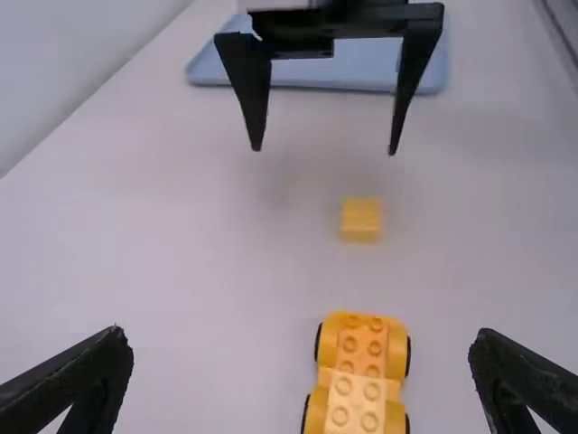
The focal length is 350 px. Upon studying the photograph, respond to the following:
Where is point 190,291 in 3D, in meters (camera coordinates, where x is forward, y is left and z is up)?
(0.296, 0.090, -0.060)

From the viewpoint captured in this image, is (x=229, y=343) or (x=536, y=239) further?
(x=536, y=239)

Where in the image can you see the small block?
(360, 220)

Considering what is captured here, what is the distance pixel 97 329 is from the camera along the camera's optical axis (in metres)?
0.282

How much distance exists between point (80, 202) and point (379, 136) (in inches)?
13.38

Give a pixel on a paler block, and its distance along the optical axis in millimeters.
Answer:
(355, 400), 195 millimeters

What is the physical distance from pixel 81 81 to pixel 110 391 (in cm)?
61.5

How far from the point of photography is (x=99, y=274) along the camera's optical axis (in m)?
0.317

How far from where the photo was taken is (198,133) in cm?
44.3

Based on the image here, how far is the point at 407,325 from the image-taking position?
0.853ft

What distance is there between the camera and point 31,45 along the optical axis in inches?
18.73

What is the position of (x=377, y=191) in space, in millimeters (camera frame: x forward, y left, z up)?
(350, -80, 29)

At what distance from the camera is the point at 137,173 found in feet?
1.326

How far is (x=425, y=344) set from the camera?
0.820 ft

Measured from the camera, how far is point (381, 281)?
0.936 ft

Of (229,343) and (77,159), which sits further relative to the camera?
(77,159)

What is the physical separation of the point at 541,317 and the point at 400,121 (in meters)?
0.177

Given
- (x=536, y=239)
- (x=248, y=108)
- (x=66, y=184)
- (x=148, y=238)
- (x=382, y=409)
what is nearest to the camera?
(x=382, y=409)

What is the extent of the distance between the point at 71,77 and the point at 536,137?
0.641 meters
